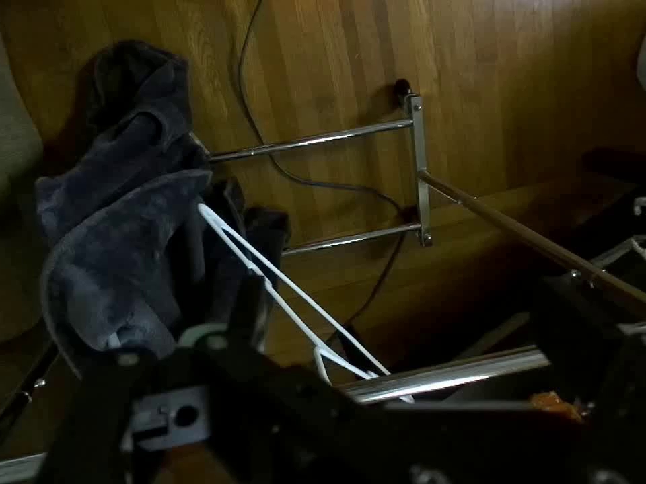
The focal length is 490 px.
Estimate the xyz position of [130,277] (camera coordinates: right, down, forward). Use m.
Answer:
(-0.211, 0.039, 0.532)

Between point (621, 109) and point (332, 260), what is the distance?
0.887 meters

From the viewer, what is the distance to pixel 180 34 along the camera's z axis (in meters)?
1.126

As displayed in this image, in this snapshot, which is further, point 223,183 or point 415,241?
point 415,241

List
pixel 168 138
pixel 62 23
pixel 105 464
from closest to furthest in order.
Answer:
1. pixel 105 464
2. pixel 168 138
3. pixel 62 23

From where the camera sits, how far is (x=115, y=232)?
0.554 metres

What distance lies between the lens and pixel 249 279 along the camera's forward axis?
152 mm

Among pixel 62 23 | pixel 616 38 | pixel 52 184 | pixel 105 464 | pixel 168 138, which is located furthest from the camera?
pixel 616 38

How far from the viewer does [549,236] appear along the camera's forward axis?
1477mm

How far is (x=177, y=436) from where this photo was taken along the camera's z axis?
112 mm

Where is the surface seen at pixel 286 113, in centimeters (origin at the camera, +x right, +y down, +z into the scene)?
(-9.0, -31.9, 122.0)

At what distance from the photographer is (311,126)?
1241mm

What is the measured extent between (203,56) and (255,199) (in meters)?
0.361

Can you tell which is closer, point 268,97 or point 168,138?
point 168,138

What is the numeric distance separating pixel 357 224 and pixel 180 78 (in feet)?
1.883

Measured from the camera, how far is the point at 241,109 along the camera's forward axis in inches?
47.14

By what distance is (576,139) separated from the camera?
1.386 meters

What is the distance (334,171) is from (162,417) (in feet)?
3.899

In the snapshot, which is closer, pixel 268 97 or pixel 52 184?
pixel 52 184

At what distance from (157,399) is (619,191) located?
1633 mm

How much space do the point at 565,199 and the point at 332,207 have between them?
2.247 ft

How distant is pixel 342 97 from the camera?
1.233m

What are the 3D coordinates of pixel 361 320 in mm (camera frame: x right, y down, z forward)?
(111, 231, 1455)
